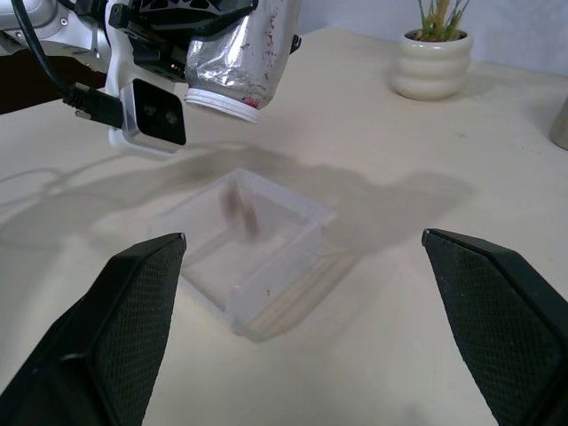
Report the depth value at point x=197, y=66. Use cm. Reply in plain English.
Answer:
Point x=197, y=66 has a depth from the camera of 18.1cm.
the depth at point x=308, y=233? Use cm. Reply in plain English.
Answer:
The camera is separated from point x=308, y=233 by 24.2cm.
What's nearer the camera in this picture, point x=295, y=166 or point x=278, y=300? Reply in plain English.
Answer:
Checking point x=295, y=166 against point x=278, y=300, the one with less depth is point x=278, y=300.
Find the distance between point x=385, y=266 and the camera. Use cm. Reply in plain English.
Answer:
The camera is separated from point x=385, y=266 by 25.8cm.
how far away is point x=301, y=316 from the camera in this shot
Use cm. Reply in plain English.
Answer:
The range from the camera to point x=301, y=316 is 23.4cm.
